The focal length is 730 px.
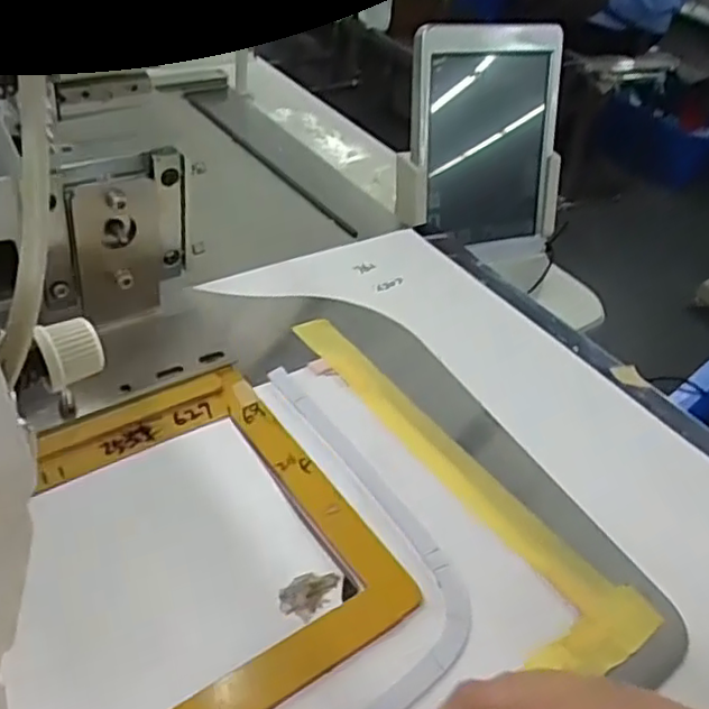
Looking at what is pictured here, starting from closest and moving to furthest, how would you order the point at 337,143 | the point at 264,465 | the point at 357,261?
the point at 264,465 → the point at 357,261 → the point at 337,143

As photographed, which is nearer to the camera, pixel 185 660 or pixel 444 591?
pixel 185 660

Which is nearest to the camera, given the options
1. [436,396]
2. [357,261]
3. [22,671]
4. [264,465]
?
[22,671]

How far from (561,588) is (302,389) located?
0.169 metres

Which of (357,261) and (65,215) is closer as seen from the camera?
(65,215)

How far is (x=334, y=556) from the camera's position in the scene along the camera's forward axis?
338 millimetres

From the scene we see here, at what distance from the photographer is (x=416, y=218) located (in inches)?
24.83

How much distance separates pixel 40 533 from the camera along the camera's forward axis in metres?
0.308

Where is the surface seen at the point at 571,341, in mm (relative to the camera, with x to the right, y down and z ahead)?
(143, -8, 484)

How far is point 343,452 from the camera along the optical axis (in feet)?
1.270

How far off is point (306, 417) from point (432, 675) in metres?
0.150

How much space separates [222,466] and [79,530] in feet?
0.241

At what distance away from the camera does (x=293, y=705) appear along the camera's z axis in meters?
0.287

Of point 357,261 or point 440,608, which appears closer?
point 440,608

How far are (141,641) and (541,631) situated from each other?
171 mm

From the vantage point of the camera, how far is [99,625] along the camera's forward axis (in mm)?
294

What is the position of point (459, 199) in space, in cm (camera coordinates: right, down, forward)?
(9.3, -13.8, 65.0)

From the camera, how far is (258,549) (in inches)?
13.21

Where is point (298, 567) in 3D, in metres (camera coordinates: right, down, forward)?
(-0.025, 0.096, 0.333)

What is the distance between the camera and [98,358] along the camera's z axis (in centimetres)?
21.7

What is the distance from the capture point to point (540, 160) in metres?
0.674

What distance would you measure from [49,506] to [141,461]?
0.046m

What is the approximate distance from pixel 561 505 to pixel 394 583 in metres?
0.108
